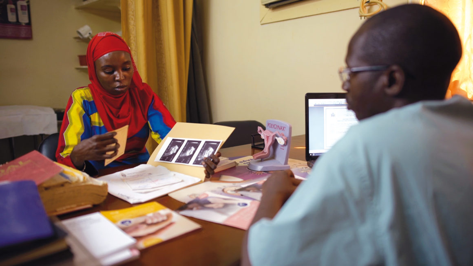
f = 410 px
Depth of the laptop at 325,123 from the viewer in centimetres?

138.7 cm from the camera.

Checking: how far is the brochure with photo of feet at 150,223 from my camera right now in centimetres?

The brochure with photo of feet at 150,223 sits about 90.1 cm away.

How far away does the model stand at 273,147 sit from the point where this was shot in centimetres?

Around 135.7 cm.

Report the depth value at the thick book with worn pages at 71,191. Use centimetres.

Looks like 96.2 cm.

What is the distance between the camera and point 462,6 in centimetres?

That's 155.5 cm.

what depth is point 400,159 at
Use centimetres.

About 63.3 cm.

